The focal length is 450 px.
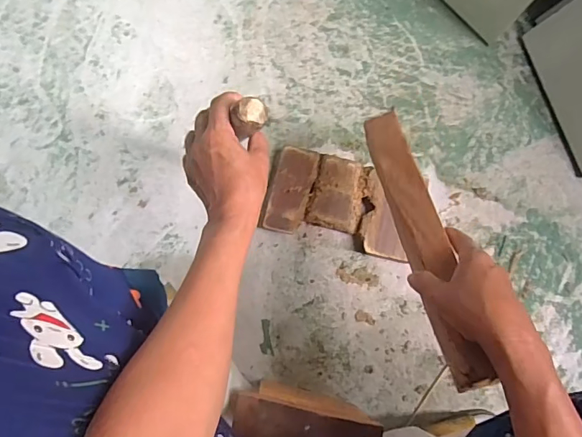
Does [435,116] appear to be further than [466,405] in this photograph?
Yes

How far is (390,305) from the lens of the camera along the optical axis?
0.640 m

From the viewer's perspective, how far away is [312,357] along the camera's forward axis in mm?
624

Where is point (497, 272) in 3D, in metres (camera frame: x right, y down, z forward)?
(0.179, 0.046, 0.393)

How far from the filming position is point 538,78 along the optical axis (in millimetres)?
689

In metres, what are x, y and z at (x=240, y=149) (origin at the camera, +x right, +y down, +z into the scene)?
(-0.046, -0.063, 0.414)

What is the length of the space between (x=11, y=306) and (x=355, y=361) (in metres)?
0.458

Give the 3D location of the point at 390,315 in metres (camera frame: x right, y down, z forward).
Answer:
(0.140, 0.136, 0.638)

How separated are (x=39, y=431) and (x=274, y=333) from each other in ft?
1.207

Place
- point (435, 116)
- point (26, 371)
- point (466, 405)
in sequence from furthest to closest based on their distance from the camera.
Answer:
point (435, 116) > point (466, 405) > point (26, 371)

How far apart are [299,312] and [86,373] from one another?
0.358 metres

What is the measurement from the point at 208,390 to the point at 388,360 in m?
0.367

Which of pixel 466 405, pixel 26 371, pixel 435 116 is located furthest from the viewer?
pixel 435 116

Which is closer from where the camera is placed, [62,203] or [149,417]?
[149,417]

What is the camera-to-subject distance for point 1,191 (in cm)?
62.4

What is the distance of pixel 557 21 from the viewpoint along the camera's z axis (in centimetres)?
65.0

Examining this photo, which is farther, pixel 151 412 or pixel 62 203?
pixel 62 203

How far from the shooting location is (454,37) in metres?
0.694

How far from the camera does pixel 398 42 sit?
0.691 meters

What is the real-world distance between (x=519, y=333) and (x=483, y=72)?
47.9cm

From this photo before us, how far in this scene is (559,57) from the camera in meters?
0.663

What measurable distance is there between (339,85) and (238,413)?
1.548ft

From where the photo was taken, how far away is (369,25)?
69.3 cm
